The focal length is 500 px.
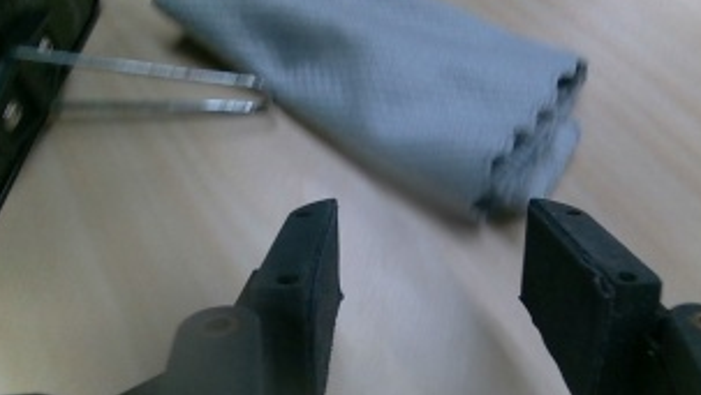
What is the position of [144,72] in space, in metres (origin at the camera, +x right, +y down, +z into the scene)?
(-0.072, -0.044, 0.184)

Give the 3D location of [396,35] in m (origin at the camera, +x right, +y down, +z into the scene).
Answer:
(0.017, -0.059, 0.183)

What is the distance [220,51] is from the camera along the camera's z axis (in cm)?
18.2

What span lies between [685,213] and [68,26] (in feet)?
0.67

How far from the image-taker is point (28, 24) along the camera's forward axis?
0.15 meters

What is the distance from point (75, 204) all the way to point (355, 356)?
0.310ft

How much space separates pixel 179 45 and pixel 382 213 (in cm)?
10.4

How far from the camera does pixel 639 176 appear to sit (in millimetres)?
148

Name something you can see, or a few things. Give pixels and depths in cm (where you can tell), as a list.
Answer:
- folded grey cloth [385, 72]: 17.0 cm
- wire stand [151, 70]

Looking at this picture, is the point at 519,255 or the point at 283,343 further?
the point at 519,255

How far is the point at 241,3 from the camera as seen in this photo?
182 millimetres

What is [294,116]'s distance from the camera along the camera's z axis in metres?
0.17

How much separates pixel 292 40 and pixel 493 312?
114 millimetres

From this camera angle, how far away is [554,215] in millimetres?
89

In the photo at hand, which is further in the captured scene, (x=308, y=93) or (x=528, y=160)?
(x=308, y=93)

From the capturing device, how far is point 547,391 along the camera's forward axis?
0.12 m

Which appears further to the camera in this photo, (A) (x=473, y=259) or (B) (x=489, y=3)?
(B) (x=489, y=3)

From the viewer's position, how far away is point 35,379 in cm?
12.6
